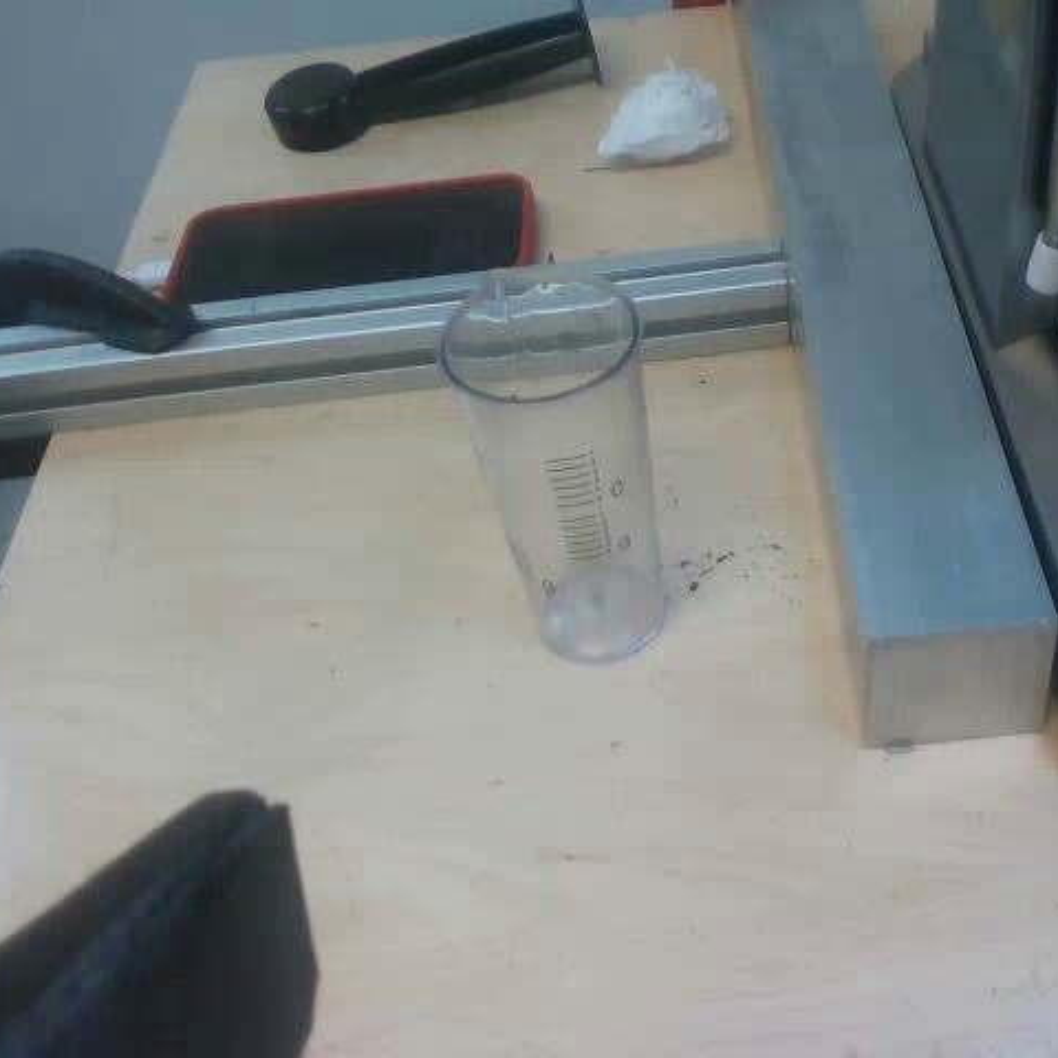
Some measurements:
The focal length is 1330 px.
If something were placed exactly halfway between the metal bar and the crumpled white tissue, would it appear to the left of the metal bar? -> yes
A caption banner slides in from one edge of the photo. From which edge, bottom or top, must it come to cover the metal bar before the crumpled white tissue? -> bottom
With scissors working down from the picture's top, which of the crumpled white tissue or the metal bar do they reach first? -> the crumpled white tissue
To tow the metal bar over to the crumpled white tissue, which way should the robot drag it, left or right? -> left
